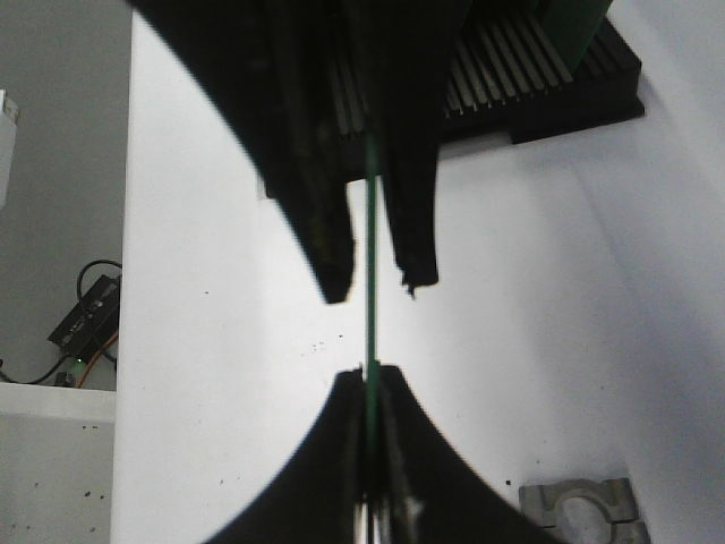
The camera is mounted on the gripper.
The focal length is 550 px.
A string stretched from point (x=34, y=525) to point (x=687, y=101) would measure 29.1 inches.
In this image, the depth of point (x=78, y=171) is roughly 55.9 inches.
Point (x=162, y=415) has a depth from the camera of 12.8 inches.
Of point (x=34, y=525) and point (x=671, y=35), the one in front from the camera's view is point (x=671, y=35).
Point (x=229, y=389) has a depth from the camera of 12.9 inches.
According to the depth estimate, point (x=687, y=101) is 14.8 inches from the camera.
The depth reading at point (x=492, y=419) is 11.7 inches.
